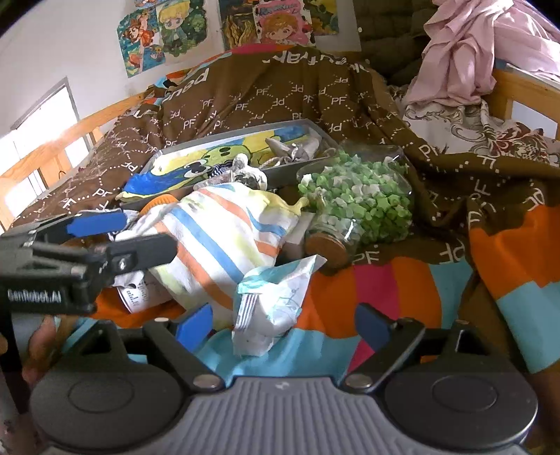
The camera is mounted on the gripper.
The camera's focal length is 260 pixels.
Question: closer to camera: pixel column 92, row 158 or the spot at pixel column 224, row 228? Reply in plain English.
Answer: Looks like the spot at pixel column 224, row 228.

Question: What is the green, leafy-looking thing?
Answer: It looks like a clear container filled with small green pieces.

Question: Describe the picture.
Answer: A black gripper reaches toward a cluttered pile of packets, striped cloth and a tray on a seat draped with brown and multicoloured fabric.

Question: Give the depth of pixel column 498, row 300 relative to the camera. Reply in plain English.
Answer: Maybe 135 millimeters.

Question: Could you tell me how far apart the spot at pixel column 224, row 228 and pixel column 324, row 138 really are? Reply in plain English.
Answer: Looks like 305 millimeters.

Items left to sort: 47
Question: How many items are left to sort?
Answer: There are 47 items left to sort.

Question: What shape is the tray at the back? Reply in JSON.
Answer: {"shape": "rectangular"}

